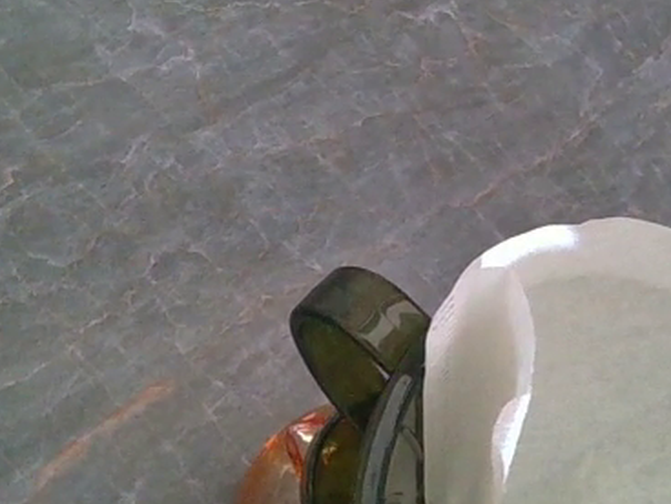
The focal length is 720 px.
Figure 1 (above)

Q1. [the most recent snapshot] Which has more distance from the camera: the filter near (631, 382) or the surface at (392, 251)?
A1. The surface at (392, 251)

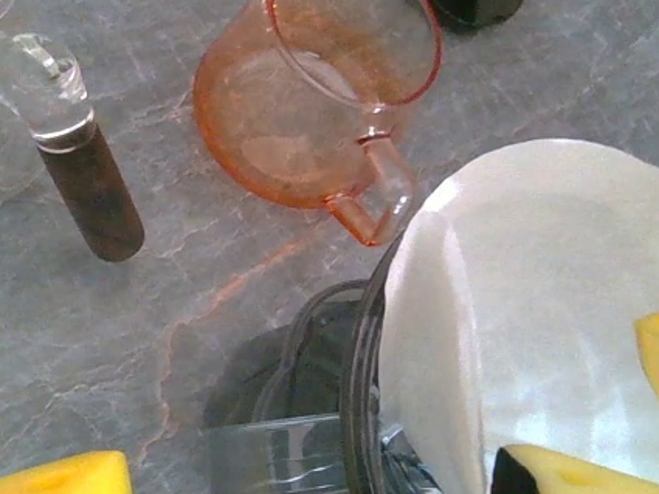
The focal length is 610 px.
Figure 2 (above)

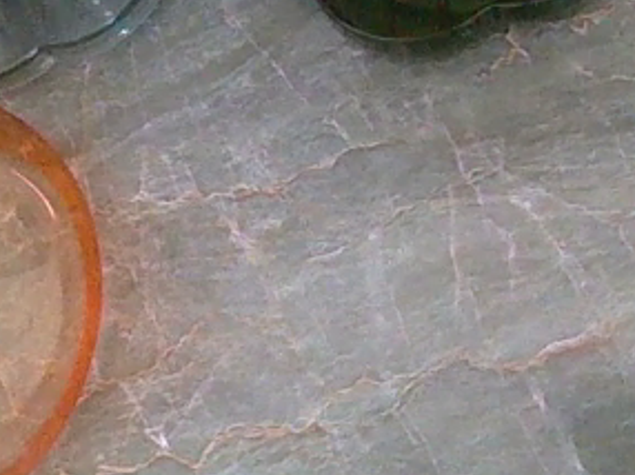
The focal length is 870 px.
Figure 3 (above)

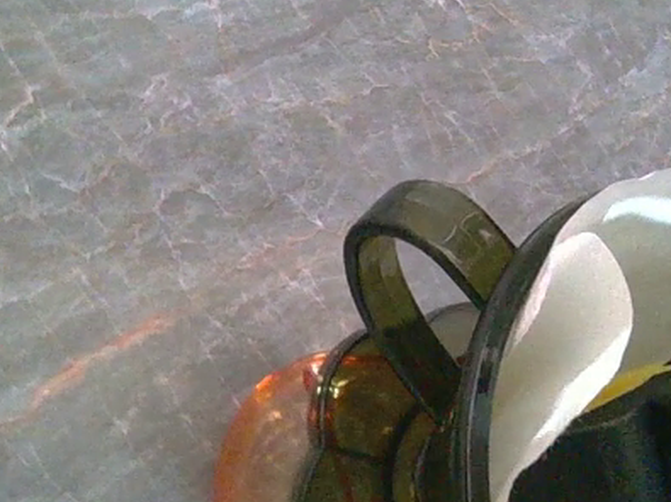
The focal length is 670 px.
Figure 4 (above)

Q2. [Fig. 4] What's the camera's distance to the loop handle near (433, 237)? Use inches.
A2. 4.5 inches

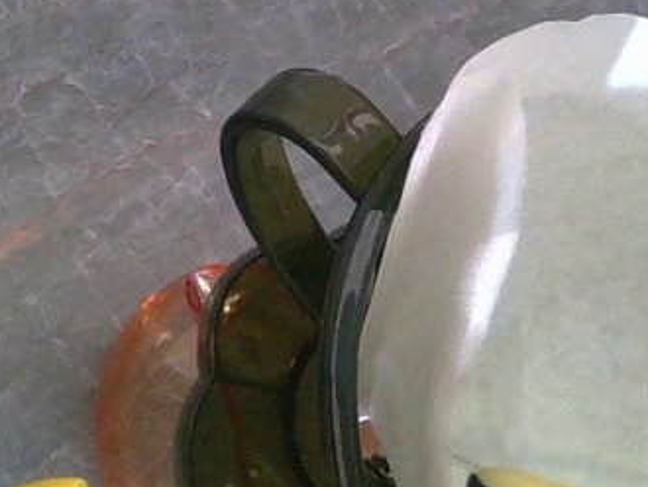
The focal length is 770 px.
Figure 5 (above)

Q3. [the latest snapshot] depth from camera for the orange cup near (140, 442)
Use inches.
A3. 9.3 inches

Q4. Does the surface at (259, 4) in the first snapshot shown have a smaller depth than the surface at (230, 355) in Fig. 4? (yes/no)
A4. No

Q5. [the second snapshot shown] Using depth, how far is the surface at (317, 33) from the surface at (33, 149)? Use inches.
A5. 6.1 inches

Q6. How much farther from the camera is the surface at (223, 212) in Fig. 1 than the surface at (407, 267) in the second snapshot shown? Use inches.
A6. 7.1 inches

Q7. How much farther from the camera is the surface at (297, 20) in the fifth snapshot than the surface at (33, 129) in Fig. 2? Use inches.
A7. 5.0 inches

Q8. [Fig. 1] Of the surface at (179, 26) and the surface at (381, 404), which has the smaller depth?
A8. The surface at (381, 404)

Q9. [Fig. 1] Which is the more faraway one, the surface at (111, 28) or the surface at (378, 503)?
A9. The surface at (111, 28)

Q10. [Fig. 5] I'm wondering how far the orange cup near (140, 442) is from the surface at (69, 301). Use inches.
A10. 2.0 inches

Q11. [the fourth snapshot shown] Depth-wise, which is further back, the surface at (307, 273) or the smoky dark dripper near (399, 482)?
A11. The surface at (307, 273)

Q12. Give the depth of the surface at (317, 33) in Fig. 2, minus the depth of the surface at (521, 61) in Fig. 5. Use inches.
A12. 8.3 inches

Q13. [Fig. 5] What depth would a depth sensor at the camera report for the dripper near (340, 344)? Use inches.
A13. 3.7 inches

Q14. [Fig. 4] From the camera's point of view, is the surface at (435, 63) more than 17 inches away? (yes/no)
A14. No

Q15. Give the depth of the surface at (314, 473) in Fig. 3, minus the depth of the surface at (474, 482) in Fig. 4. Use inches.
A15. 3.9 inches

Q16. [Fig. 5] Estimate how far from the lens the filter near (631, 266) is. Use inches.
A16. 5.4 inches

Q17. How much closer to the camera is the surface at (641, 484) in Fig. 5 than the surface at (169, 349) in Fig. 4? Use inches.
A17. 4.1 inches

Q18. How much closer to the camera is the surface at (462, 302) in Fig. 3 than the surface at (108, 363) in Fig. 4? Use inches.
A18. 1.9 inches

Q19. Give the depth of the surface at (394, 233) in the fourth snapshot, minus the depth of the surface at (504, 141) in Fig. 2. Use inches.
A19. -9.8 inches

